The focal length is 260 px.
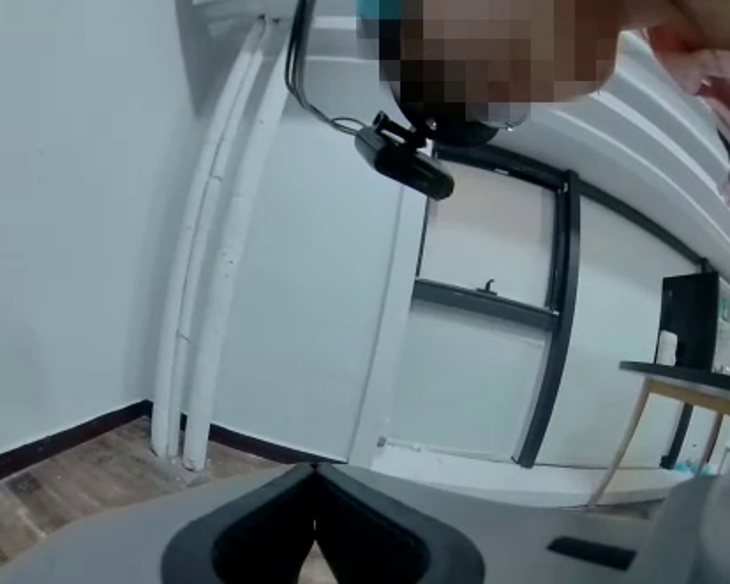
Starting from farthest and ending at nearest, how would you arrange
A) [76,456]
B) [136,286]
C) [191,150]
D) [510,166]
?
1. [510,166]
2. [191,150]
3. [136,286]
4. [76,456]

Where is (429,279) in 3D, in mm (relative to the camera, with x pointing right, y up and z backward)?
(320, 64, -1347)

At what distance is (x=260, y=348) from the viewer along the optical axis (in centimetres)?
98.5

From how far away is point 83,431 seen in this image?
1.824 feet

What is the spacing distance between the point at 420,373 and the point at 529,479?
810mm

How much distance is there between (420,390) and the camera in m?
1.299

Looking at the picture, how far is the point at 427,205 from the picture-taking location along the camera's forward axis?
1427 mm

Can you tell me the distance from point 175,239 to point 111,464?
98.7cm

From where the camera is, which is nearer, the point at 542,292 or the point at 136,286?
the point at 136,286

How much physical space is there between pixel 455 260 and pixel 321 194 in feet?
2.484

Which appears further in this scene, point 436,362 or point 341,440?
point 436,362

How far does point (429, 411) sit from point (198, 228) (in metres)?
1.334

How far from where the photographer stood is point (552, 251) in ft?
4.724

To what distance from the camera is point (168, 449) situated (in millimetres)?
718

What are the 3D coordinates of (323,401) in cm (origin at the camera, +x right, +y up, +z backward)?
(-15.5, -43.1, -97.8)

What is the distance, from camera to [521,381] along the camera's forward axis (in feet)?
4.377

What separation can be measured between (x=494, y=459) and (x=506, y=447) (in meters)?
0.099

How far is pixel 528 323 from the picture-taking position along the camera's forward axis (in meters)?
1.332

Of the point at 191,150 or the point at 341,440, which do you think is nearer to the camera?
the point at 341,440

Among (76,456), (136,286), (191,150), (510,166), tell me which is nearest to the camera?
(76,456)

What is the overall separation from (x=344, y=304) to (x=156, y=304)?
869mm

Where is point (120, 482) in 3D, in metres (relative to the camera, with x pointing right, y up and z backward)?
(-0.754, -0.591, -0.479)

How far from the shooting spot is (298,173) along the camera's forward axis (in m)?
1.067
